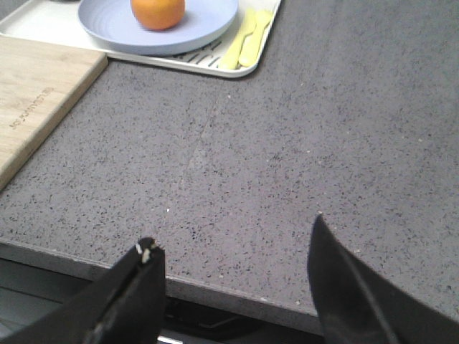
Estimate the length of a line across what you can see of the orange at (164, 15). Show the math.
Physical size ≈ 6.8 cm
Opposite edges: (133, 15), (183, 15)
Apparent size = 183 − 133 = 50 px
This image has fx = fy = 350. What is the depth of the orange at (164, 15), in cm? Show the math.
Depth = focal length × physical size ÷ apparent size = 350 × 6.8 ÷ 50 = 47.6 cm
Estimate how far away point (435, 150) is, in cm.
36.3
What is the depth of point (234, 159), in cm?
35.4
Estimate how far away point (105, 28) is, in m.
0.516
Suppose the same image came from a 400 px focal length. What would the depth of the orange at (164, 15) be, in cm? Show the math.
Depth = focal length × physical size ÷ apparent size = 400 × 6.8 ÷ 50 = 54.4 cm
